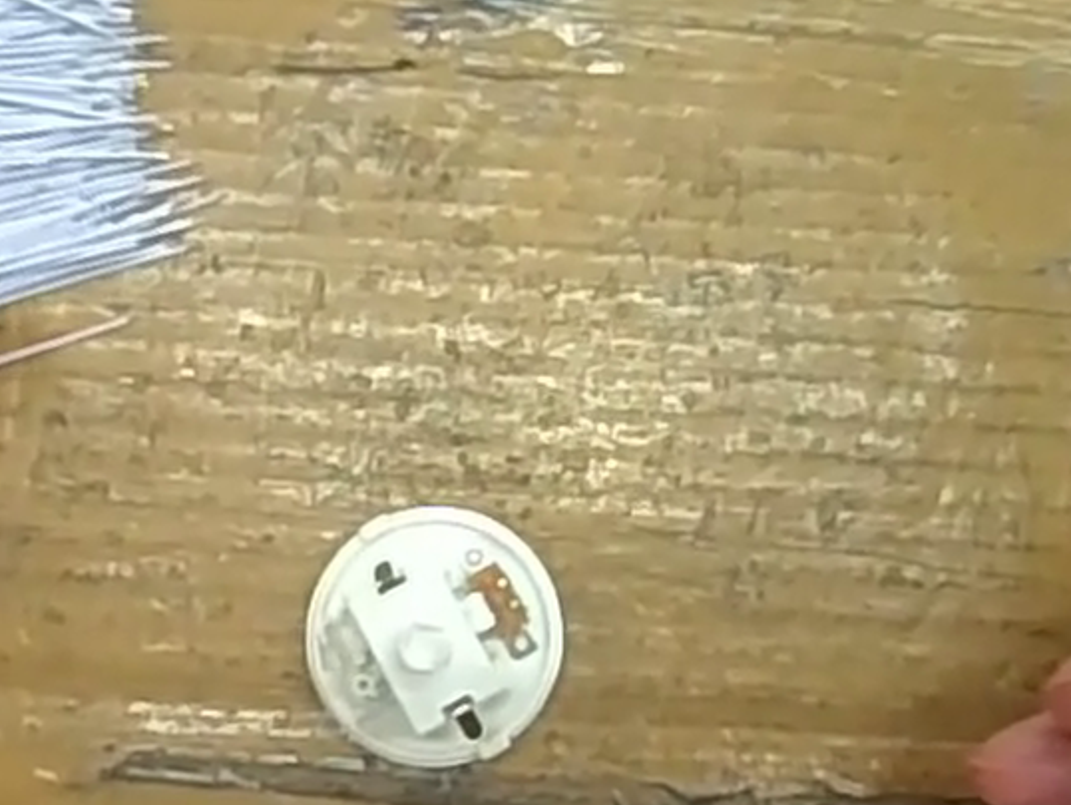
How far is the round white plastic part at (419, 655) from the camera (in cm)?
22.6
